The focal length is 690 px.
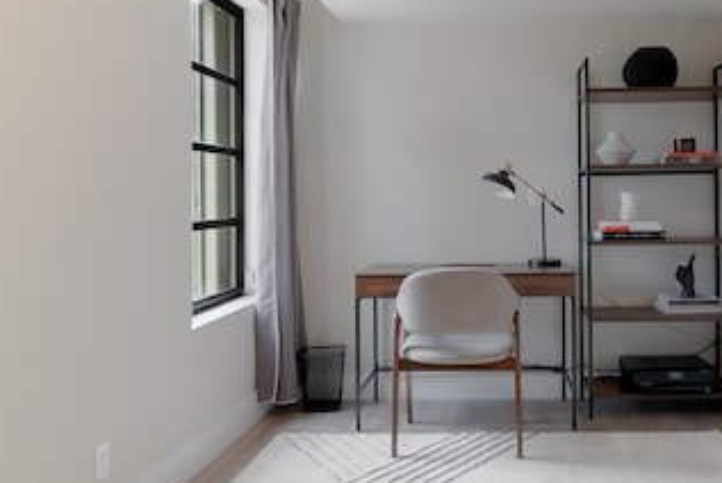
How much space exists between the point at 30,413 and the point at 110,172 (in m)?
0.73

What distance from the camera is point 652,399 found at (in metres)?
3.42

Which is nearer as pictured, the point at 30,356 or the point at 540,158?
the point at 30,356

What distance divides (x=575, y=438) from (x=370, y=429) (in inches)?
37.9

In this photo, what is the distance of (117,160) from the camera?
2340 mm

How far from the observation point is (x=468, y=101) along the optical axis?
12.1 feet

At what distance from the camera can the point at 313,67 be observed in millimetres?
3869

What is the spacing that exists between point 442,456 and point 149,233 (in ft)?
4.78

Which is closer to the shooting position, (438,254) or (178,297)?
(178,297)

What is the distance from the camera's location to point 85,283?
7.25ft

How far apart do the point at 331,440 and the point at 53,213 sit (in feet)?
5.49

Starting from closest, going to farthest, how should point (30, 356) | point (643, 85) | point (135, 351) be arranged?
point (30, 356) < point (135, 351) < point (643, 85)

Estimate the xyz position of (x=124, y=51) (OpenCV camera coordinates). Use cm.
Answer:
(-73, -62, 236)

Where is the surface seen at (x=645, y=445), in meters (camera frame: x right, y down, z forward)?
(1.23, 0.88, 2.83)

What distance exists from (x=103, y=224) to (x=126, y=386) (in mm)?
538

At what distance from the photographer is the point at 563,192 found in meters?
3.61

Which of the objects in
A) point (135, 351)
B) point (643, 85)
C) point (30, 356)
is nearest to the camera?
point (30, 356)

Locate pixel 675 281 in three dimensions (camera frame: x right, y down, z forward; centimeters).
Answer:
(171, 22, 350)

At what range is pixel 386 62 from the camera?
3.78 m

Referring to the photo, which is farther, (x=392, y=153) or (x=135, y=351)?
(x=392, y=153)

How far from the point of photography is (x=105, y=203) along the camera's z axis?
229 cm

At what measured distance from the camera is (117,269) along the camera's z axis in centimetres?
236

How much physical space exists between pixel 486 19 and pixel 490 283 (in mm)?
1495
